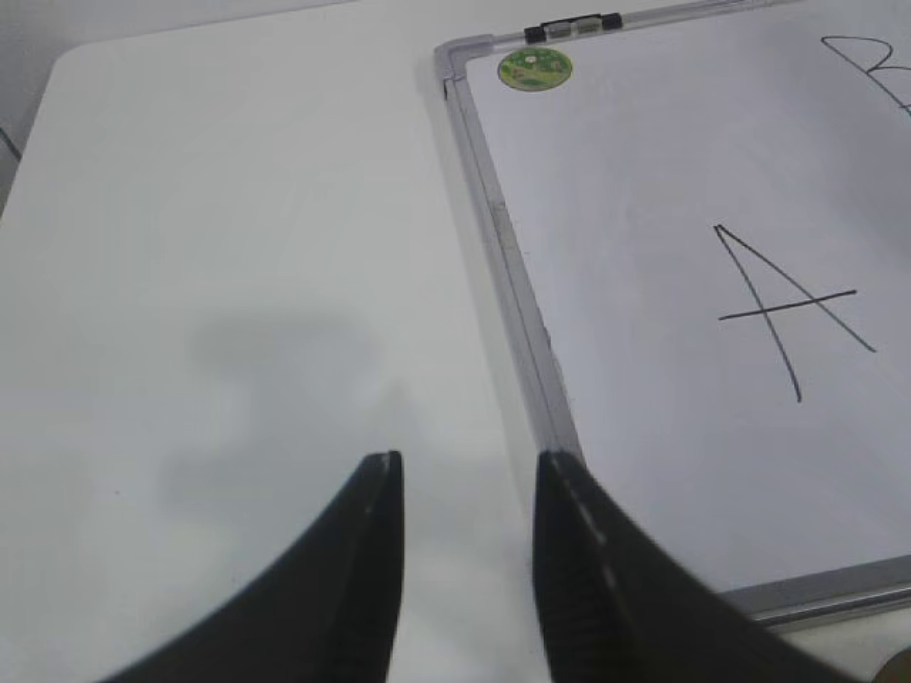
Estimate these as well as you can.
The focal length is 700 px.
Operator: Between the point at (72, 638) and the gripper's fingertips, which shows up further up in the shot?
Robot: The gripper's fingertips.
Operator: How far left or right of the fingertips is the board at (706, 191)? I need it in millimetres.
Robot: Right: 159 mm.
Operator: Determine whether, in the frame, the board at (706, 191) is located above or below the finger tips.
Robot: Above.
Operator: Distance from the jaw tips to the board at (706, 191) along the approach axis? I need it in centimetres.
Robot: 36.0 cm.
